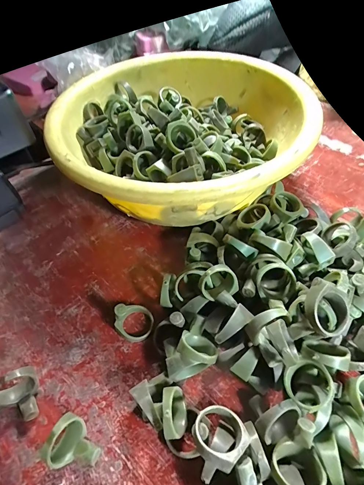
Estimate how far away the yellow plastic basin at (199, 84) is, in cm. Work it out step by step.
Endpoints: (43, 130), (322, 130)
Real size ≈ 27.0 cm
Apparent size = 322 - 43 = 279 px
Focal length ≈ 280 px
Distance = focal length · real size / apparent size = 280 · 27.0 / 279 = 27.1 cm
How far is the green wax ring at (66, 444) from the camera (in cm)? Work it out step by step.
Endpoints: (39, 451), (101, 451)
Real size ≈ 3.3 cm
Apparent size = 101 - 39 = 62 px
Distance = focal length · real size / apparent size = 280 · 3.3 / 62 = 14.9 cm
